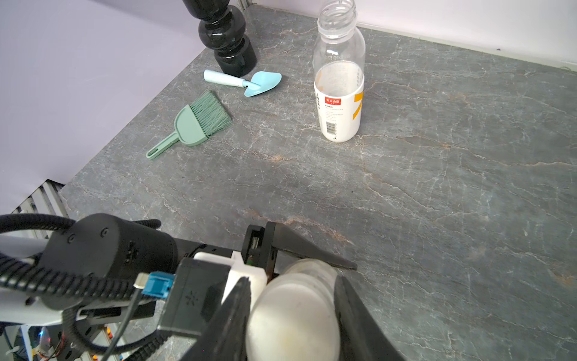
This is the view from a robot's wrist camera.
[request] Tell me how much more distant the spot at pixel x=163, y=110 is than the spot at pixel x=281, y=115.
[A] 3.5 cm [B] 15.5 cm [C] 9.5 cm [D] 5.8 cm
[reply] C
[request] How far away from the viewer does the spot at pixel x=418, y=134 sit?
[A] 14.0 cm [B] 21.4 cm [C] 32.6 cm [D] 49.8 cm
[reply] C
[request] The spot at pixel x=362, y=174 or the spot at pixel x=298, y=27, which one's closer?
[A] the spot at pixel x=298, y=27 [B] the spot at pixel x=362, y=174
[reply] B
[request] Guess how far the spot at pixel x=133, y=180 is from the lens.
[A] 28.9 cm [B] 42.5 cm
[reply] B
